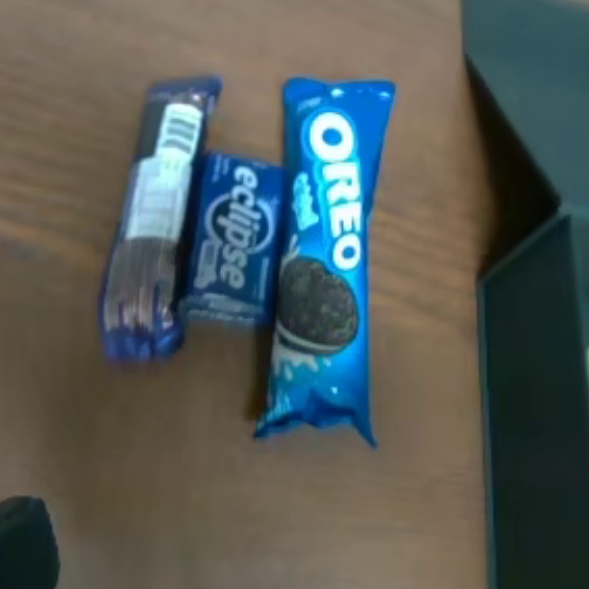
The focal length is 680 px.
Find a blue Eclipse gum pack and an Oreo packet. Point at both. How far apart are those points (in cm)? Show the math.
Blue Eclipse gum pack: at (234, 261), depth ~ 29.7 cm
Oreo packet: at (336, 115), depth ~ 33.1 cm
Offset in the image plane ~ 8.5 cm
Depth offset = 33.1 - 29.7 = 3.4 cm
Total distance = sqrt(offset in the image plane**2 + depth offset**2) = sqrt(8.5**2 + 3.4**2) = 9.2 cm
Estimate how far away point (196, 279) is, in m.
0.29
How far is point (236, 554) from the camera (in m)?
0.27
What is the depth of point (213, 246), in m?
0.30
